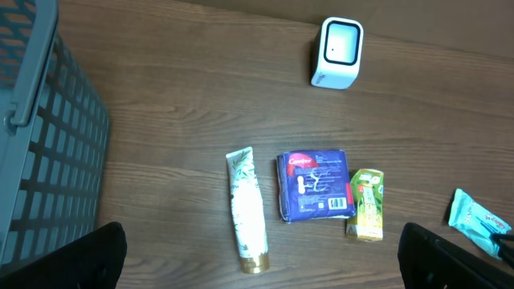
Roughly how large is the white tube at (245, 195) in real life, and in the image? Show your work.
Physical size ≈ 20.8 cm
Opposite edges: (240, 150), (254, 272)
Apparent size = √((254 − 240)² + (272 − 150)²) = 123 px
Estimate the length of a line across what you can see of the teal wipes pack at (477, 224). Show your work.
Physical size ≈ 6.9 cm
Opposite edges: (468, 237), (488, 210)
Apparent size = √((488 − 468)² + (237 − 210)²) = 34 px
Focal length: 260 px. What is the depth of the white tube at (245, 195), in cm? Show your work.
Depth = focal length × physical size ÷ apparent size = 260 × 20.8 ÷ 123 = 44.0 cm
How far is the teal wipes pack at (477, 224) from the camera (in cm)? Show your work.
Depth = focal length × physical size ÷ apparent size = 260 × 6.9 ÷ 34 = 52.8 cm
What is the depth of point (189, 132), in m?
0.513
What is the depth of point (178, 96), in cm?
52.8
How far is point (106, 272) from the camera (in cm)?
8.5
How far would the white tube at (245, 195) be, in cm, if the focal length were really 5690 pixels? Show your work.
Depth = focal length × physical size ÷ apparent size = 5690 × 20.8 ÷ 123 = 962.2 cm
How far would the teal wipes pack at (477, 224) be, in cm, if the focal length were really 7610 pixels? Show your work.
Depth = focal length × physical size ÷ apparent size = 7610 × 6.9 ÷ 34 = 1544.4 cm
